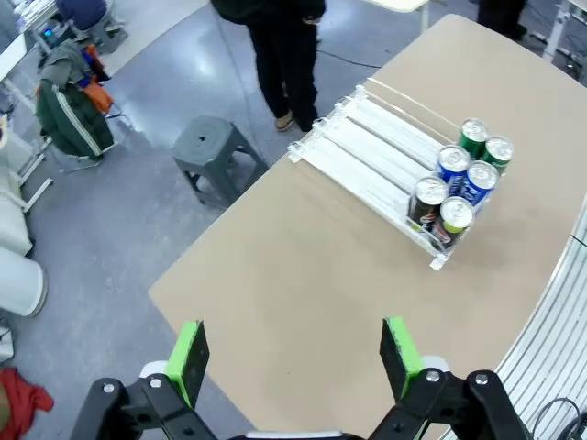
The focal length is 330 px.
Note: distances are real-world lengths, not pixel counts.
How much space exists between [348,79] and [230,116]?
2.571 feet

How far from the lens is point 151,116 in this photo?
2180 mm

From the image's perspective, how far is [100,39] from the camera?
270.7 cm

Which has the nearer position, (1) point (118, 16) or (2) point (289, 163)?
(2) point (289, 163)

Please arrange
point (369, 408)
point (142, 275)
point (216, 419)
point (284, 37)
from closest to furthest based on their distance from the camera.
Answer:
point (369, 408) < point (284, 37) < point (216, 419) < point (142, 275)

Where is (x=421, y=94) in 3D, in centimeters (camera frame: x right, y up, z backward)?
(30.1, 30.4, -70.9)

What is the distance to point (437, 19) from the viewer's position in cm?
213.5

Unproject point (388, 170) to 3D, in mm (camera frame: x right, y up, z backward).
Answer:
(187, 103, -640)

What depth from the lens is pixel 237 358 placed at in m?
0.553

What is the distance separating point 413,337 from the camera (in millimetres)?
512

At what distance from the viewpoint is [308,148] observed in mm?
695

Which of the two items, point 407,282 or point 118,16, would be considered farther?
point 118,16

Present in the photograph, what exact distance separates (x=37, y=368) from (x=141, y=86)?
229.6 centimetres

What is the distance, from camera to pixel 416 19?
2097 millimetres

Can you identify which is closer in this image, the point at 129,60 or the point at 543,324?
the point at 543,324

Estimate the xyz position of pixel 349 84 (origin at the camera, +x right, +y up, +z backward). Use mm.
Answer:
(340, 855, -1917)

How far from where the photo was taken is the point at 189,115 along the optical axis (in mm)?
2088

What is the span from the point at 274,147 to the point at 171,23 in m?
2.194

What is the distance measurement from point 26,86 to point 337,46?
14.378 feet

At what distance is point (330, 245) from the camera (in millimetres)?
606

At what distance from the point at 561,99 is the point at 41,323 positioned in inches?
109.54

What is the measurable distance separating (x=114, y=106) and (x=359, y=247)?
2610 millimetres

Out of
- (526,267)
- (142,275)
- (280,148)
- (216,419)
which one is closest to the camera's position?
(526,267)
